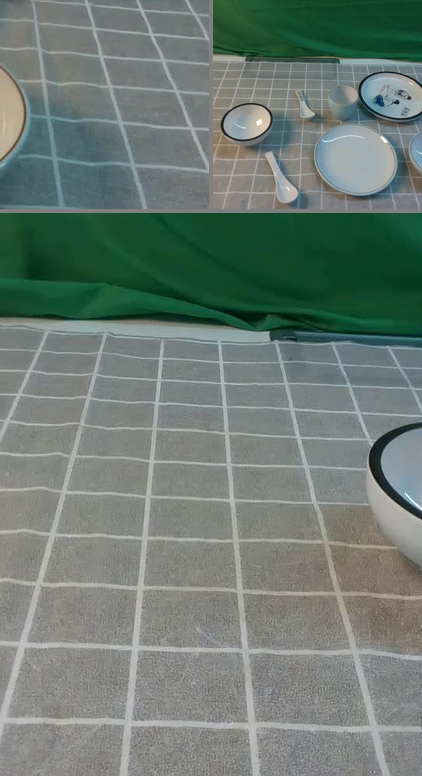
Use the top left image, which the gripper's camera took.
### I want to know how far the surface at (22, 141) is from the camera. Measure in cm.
25.9

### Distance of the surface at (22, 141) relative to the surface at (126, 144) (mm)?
106

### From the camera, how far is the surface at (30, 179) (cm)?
30.4

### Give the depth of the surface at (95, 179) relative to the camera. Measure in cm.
31.8

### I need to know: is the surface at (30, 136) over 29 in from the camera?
no

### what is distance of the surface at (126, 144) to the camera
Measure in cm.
35.0

